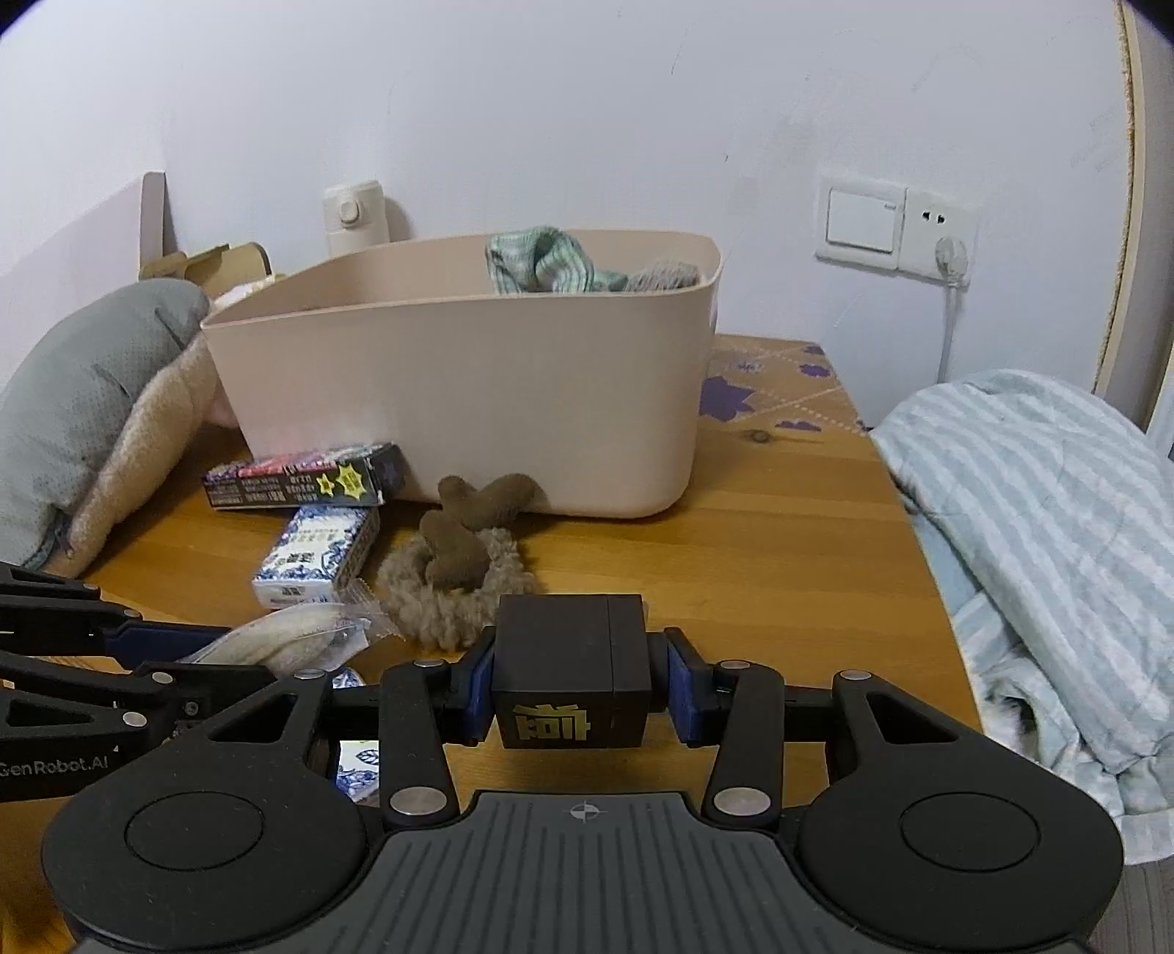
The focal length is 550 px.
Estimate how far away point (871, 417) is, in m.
0.528
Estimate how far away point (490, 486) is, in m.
0.253
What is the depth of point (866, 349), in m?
0.488
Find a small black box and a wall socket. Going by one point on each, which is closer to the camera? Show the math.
Small black box: at (568, 682), depth ~ 11.3 cm
Wall socket: at (895, 228), depth ~ 40.5 cm
Comparison: 11.3 < 40.5
Closer: small black box
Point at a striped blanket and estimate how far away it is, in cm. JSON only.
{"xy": [1043, 543], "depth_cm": 24.0}
